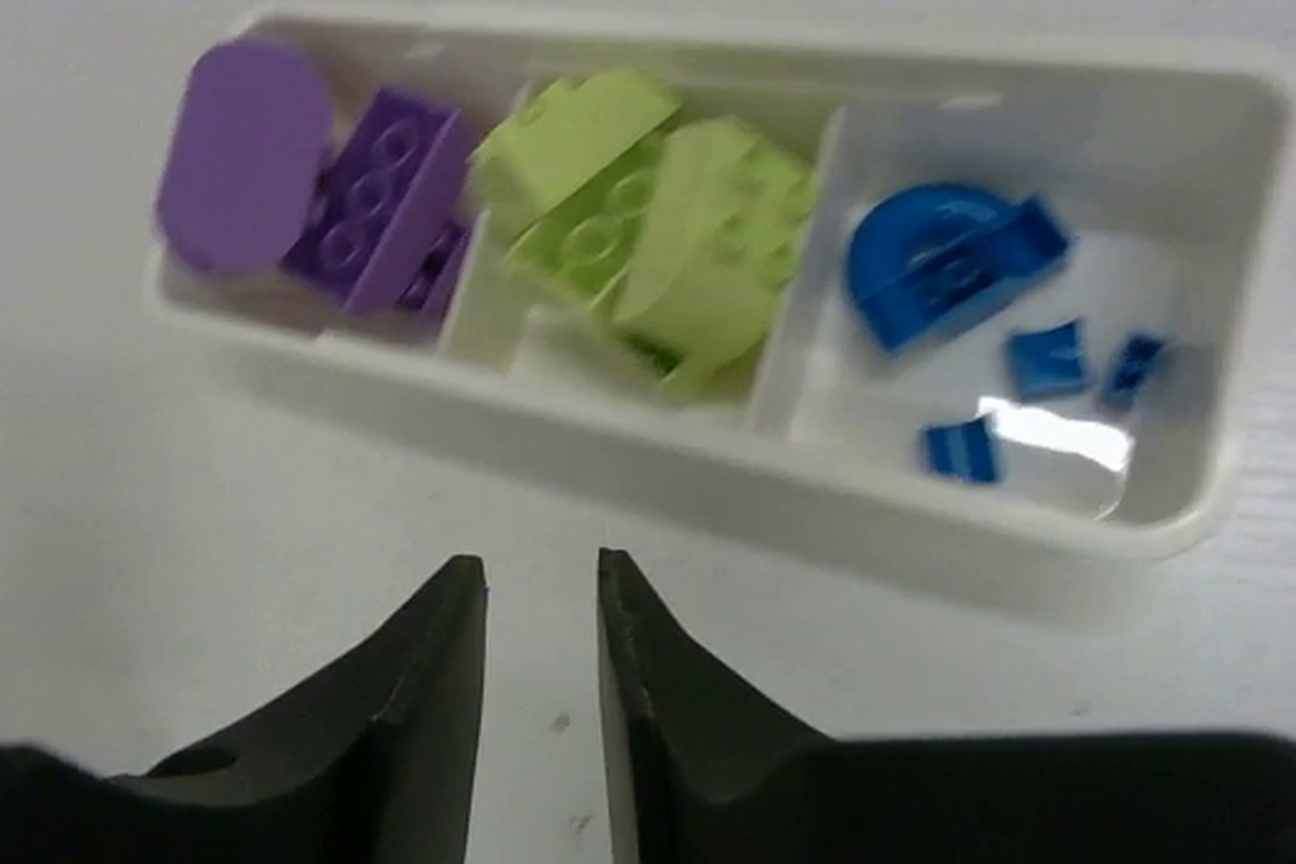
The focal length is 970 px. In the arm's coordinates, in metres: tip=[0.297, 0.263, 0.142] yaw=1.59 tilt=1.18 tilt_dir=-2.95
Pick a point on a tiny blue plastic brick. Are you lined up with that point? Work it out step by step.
Tiny blue plastic brick: at (958, 452)
Going straight down, the gripper lands at: (739, 632)
Gap right in the image ≈ 0.059 m
Gap up in the image ≈ 0.039 m
Image right, in the arm's axes = (cos(yaw), sin(yaw)) = (cos(1.59), sin(1.59)) = (-0.019, 1.000)
Image up, in the arm's axes = (-sin(yaw), cos(yaw)) = (-1.000, -0.019)
Move = gap right · image right + gap up · image up = 0.059 · (-0.019, 1.000) + 0.039 · (-1.000, -0.019) = (-0.040, 0.058) m
Target = tip + move = (0.297, 0.263) + (-0.040, 0.058) = (0.257, 0.321) m
Length of the move = √((-0.040)² + 0.058²) = 0.070 m
Lined up (within 0.02 m)? 0.070 ≥ 0.02, so no
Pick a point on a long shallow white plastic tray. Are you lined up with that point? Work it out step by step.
Long shallow white plastic tray: at (1162, 148)
Going straight down, the gripper lands at: (739, 632)
Gap right in the image ≈ 0.107 m
Gap up in the image ≈ 0.092 m
Image right, in the arm's axes = (cos(yaw), sin(yaw)) = (cos(1.59), sin(1.59)) = (-0.019, 1.000)
Image up, in the arm's axes = (-sin(yaw), cos(yaw)) = (-1.000, -0.019)
Move = gap right · image right + gap up · image up = 0.107 · (-0.019, 1.000) + 0.092 · (-1.000, -0.019) = (-0.094, 0.105) m
Target = tip + move = (0.297, 0.263) + (-0.094, 0.105) = (0.203, 0.368) m
Length of the move = √((-0.094)² + 0.105²) = 0.141 m
Lined up (within 0.02 m)? 0.141 ≥ 0.02, so no
